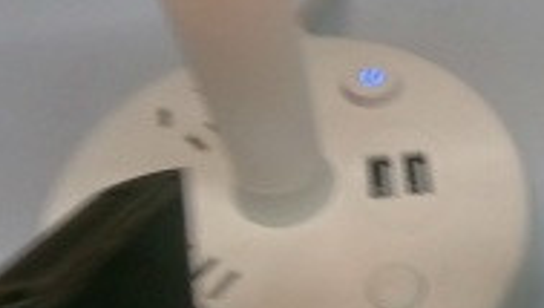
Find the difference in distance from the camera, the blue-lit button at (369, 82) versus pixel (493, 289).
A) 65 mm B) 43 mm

B

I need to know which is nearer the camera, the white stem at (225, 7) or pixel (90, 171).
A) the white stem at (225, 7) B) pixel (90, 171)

A

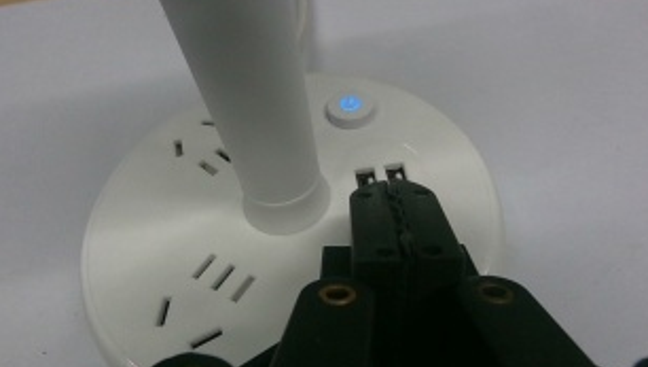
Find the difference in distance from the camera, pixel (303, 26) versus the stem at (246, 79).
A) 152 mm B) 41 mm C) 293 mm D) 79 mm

A

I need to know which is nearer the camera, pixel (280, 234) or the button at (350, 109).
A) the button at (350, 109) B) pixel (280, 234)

B

